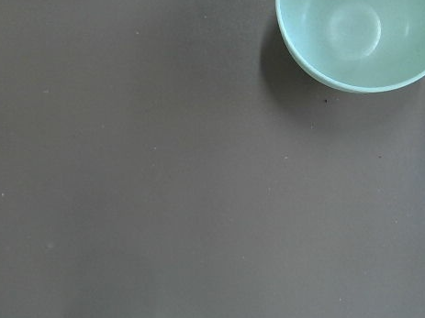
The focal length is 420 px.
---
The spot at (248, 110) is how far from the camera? approx. 14.1 inches
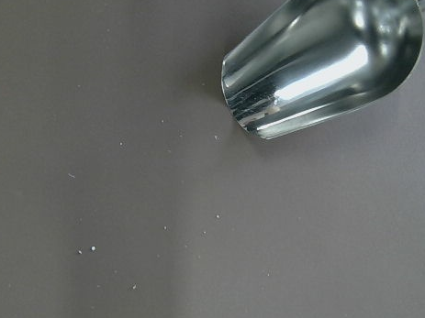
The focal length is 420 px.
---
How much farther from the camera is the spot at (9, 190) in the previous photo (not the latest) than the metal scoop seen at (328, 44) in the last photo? 2.0 inches
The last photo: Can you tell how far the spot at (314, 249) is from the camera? approx. 13.2 inches
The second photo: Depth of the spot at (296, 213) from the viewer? approx. 13.2 inches
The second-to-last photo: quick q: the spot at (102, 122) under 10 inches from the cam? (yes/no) no
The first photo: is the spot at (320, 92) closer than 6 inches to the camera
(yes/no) no
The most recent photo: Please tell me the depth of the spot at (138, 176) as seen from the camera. approx. 13.5 inches
